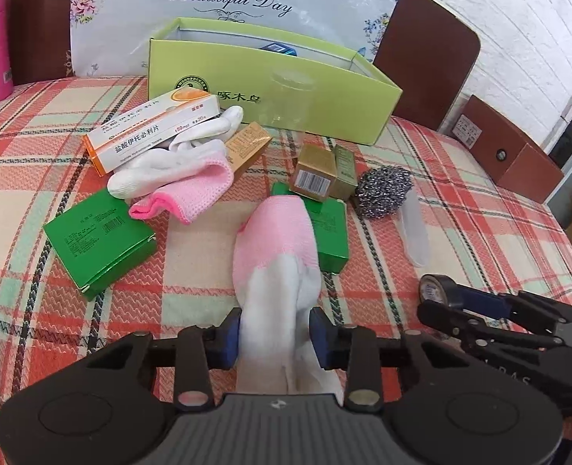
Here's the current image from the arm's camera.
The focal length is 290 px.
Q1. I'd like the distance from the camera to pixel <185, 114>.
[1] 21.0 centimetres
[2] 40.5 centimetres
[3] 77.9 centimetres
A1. [1] 21.0 centimetres

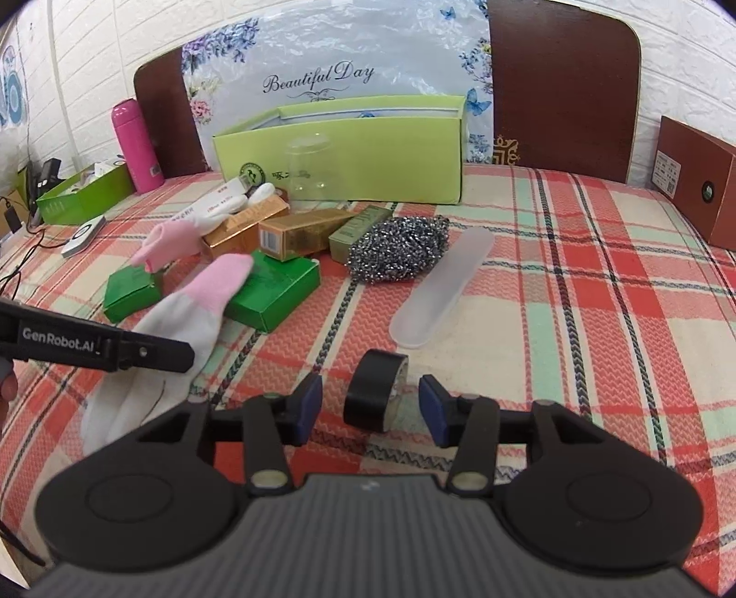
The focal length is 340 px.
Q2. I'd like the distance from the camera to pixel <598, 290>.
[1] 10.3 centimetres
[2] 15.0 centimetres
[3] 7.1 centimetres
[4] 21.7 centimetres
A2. [4] 21.7 centimetres

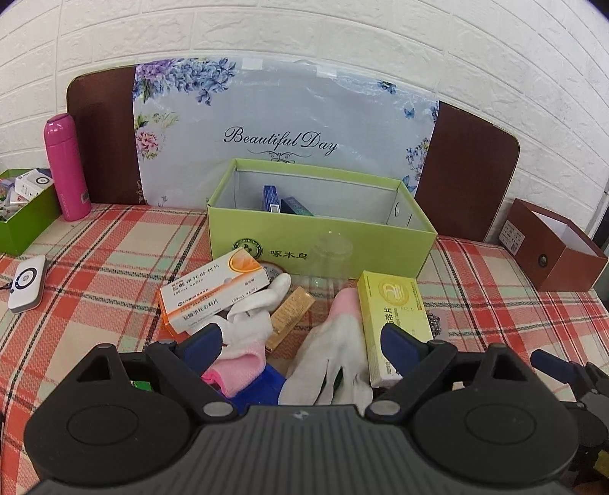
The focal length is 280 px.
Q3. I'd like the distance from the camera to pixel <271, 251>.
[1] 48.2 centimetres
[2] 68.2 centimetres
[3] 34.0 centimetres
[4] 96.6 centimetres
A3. [3] 34.0 centimetres

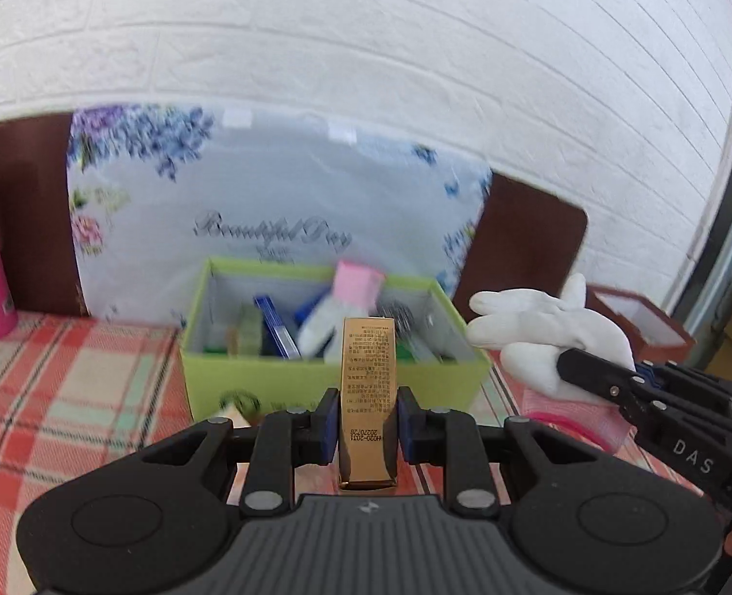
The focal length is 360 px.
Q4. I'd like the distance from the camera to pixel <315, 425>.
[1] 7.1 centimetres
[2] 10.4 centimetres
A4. [2] 10.4 centimetres

